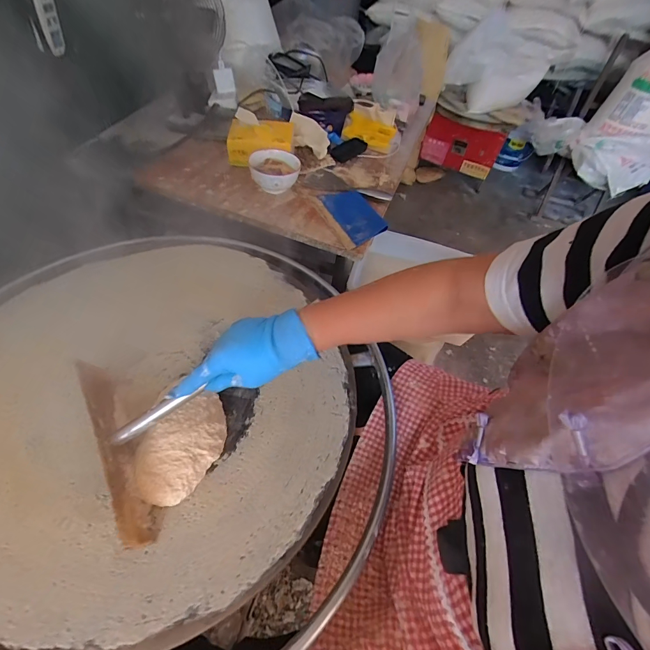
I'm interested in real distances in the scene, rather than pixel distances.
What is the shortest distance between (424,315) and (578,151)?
157.8cm

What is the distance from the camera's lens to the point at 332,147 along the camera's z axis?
3.259 feet

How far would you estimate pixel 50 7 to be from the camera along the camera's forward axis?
815mm

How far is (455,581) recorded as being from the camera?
1.135ft

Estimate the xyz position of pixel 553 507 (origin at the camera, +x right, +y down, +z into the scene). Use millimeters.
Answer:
(146, 117, 226)

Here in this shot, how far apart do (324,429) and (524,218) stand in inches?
71.90

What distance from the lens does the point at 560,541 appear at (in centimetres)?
21.7

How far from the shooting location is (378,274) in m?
1.003

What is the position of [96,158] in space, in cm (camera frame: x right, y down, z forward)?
(-65.1, -47.3, 100.7)

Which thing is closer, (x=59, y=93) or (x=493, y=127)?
(x=59, y=93)

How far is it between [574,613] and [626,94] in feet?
5.723

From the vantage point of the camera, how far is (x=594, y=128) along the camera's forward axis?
139.1 cm

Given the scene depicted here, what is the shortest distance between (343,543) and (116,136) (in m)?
1.184

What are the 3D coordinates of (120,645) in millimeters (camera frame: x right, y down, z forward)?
(-191, 300, 332)

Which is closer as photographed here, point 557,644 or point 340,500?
point 557,644

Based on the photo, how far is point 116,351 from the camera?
532mm

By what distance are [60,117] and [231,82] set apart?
510 mm

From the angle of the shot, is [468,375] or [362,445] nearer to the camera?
[362,445]

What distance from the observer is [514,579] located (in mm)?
236

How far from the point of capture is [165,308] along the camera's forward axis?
1.935 feet

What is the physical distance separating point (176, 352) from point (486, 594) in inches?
18.42

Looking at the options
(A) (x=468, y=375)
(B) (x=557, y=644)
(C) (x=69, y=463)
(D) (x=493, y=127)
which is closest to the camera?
(B) (x=557, y=644)

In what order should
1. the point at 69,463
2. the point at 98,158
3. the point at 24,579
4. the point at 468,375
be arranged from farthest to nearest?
the point at 468,375 → the point at 98,158 → the point at 69,463 → the point at 24,579
